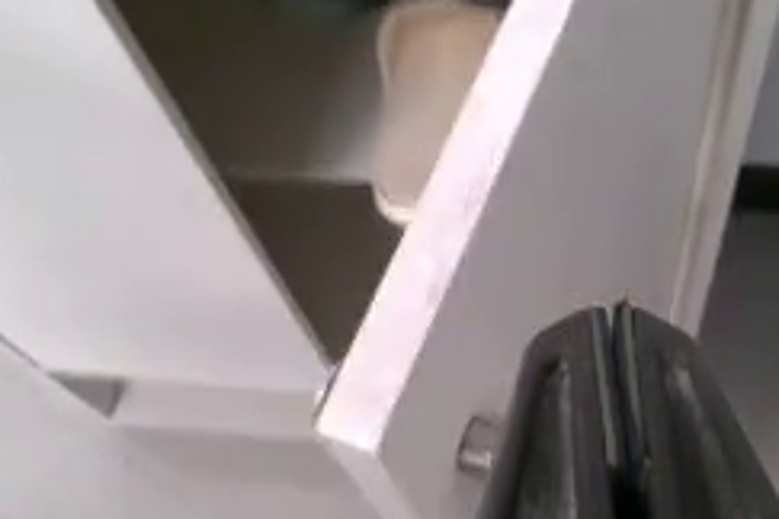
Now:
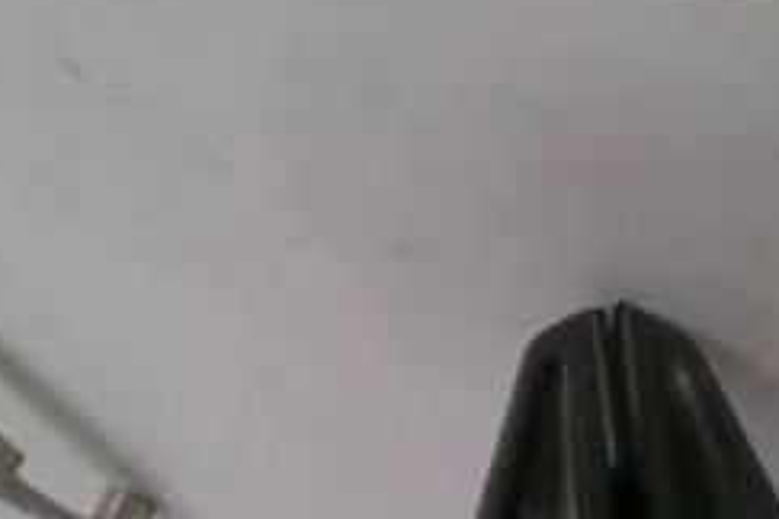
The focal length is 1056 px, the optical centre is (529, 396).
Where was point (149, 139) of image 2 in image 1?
out of view
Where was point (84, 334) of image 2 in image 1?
out of view
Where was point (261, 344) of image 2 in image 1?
out of view
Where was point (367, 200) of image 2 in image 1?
out of view
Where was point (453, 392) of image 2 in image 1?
out of view
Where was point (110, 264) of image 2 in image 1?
out of view
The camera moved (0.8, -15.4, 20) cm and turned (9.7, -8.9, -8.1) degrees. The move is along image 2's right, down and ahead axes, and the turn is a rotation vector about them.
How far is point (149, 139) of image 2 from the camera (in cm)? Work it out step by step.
Match in image 1: out of view, so can't triangulate
Estimated depth ~ 12.2 cm
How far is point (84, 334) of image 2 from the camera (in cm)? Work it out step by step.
Match in image 1: out of view, so can't triangulate
Estimated depth ~ 17.7 cm
